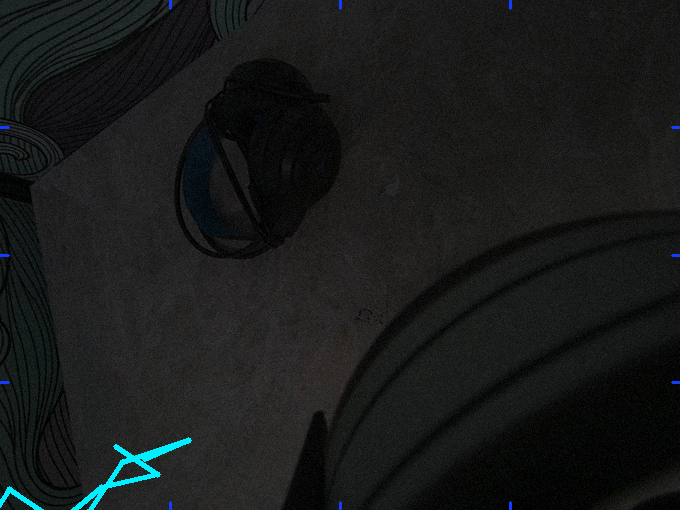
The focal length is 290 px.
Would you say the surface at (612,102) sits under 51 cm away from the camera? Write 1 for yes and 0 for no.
1

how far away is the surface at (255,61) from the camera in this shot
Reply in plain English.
Roughly 28.4 cm from the viewpoint.

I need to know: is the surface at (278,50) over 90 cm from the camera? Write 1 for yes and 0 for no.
0

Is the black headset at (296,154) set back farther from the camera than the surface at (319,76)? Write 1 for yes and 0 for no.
0

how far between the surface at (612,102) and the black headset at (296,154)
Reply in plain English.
The distance is about 30.6 cm.

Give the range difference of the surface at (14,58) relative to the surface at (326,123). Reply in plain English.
It's 7.8 cm deeper.

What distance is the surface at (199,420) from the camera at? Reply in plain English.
It's about 35.6 cm away.

